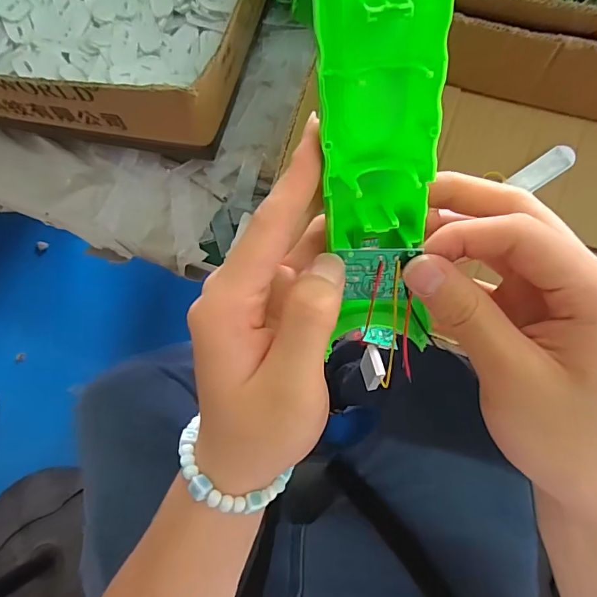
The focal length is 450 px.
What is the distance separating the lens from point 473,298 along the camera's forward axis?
0.171m

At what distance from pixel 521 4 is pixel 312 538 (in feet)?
1.598

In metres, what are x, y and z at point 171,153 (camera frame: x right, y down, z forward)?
(-0.114, -0.131, 0.405)

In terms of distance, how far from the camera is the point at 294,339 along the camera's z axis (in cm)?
15.8

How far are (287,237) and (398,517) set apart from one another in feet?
1.347

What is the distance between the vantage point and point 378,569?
0.427 metres

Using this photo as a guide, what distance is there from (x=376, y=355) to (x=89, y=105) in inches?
11.15

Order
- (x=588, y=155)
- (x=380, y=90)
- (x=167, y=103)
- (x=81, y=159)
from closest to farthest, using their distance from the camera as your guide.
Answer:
(x=380, y=90) → (x=167, y=103) → (x=588, y=155) → (x=81, y=159)

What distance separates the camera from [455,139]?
37.0 cm

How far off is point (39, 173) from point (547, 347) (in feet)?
1.428

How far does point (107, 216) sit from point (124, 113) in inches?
3.76

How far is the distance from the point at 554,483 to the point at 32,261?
1.381 meters

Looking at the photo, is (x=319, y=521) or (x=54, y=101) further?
(x=319, y=521)

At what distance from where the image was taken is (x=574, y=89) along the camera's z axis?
329mm

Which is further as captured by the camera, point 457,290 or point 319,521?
point 319,521

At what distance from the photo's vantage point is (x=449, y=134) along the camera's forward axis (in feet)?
1.216

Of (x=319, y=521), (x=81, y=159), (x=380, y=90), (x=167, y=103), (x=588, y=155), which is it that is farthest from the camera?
(x=319, y=521)

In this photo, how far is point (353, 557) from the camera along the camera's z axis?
1.440 feet

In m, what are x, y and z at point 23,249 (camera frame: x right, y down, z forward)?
(-0.767, -0.136, 1.249)

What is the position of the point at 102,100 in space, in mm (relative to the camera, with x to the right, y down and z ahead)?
(-145, -147, 332)

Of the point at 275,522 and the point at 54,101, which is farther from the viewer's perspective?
the point at 275,522

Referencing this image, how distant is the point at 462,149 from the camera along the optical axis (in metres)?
0.368

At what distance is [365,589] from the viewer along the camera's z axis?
0.411 m
